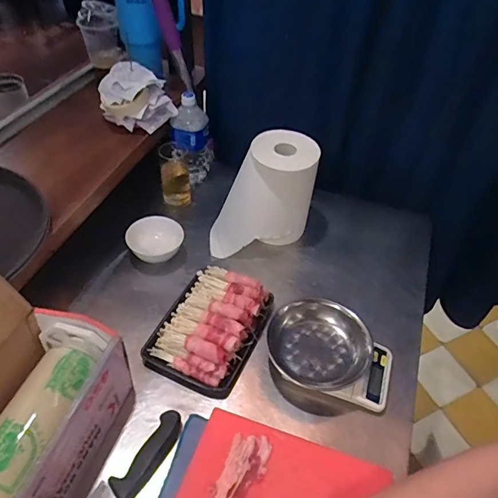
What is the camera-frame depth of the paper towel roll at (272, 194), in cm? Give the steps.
Edge pixels: (287, 129), (227, 258)
Real size parallel to the image plane ≈ 28.8 cm
Apparent size = √((287 - 227)² + (258 - 129)²) = 142 px
Focal length ≈ 450 px
Depth = focal length × real size / apparent size = 450 × 28.8 / 142 = 91.3 cm
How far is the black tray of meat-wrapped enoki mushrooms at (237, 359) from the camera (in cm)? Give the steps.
Edge pixels: (270, 293), (213, 398)
Real size parallel to the image plane ≈ 20.6 cm
Apparent size = √((270 - 213)² + (398 - 293)²) = 119 px
Depth = focal length × real size / apparent size = 450 × 20.6 / 119 = 77.9 cm
